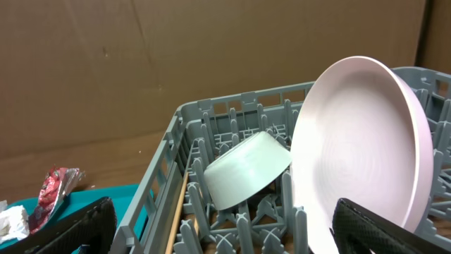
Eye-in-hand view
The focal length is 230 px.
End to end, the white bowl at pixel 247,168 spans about 99 mm.
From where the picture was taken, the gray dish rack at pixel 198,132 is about 500 mm away.
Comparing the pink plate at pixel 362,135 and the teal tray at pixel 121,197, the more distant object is the teal tray.
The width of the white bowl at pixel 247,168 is 52 mm.
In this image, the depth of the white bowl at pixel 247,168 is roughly 238 mm.
